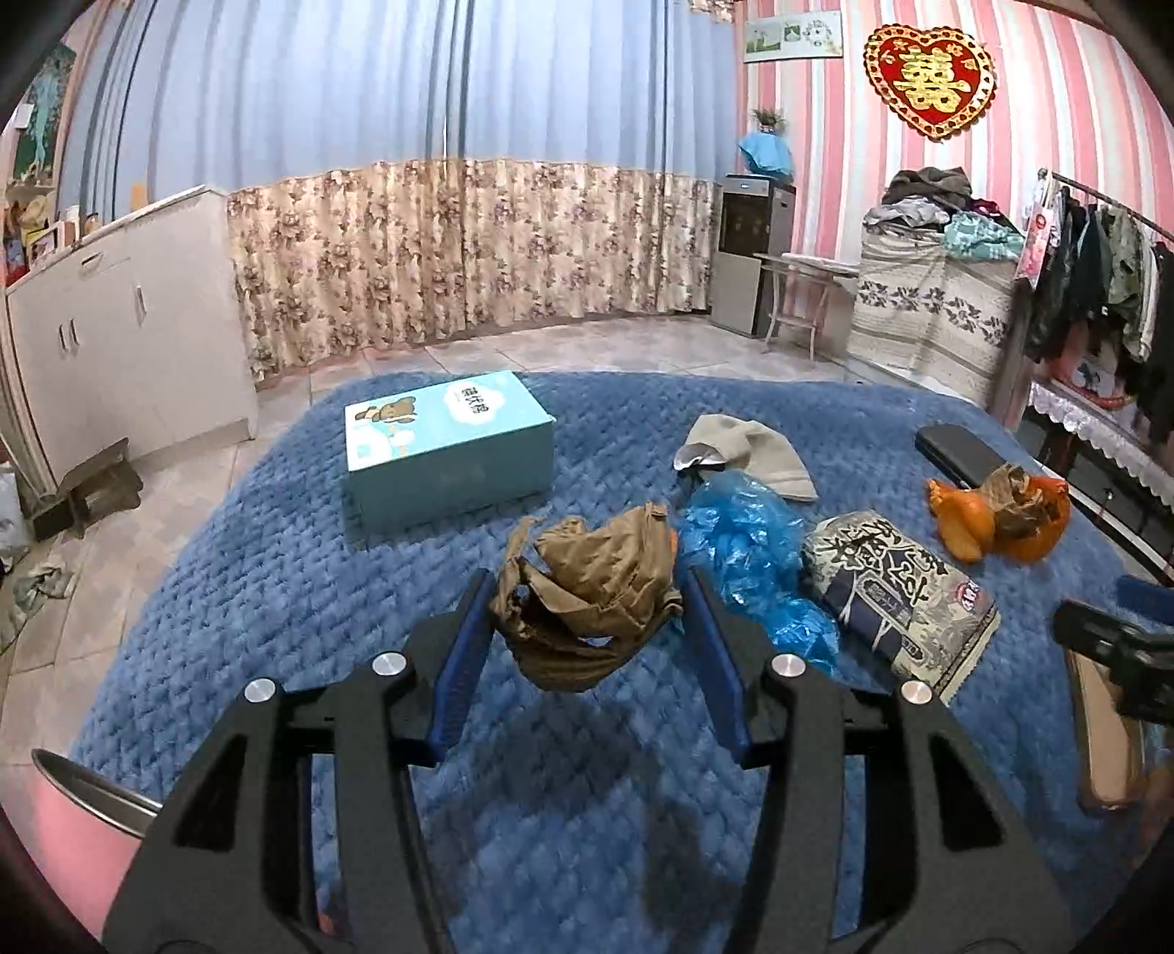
- the crumpled brown paper wad @ (595, 580) width estimate: 4 cm
- the blue blanket @ (294, 588) distance to camera: 18 cm
- far object the teal box @ (448, 441) vs the beige pouch @ (749, 448): the beige pouch
- the teal box @ (448, 441) distance from the blue plastic bag @ (742, 544): 14 cm
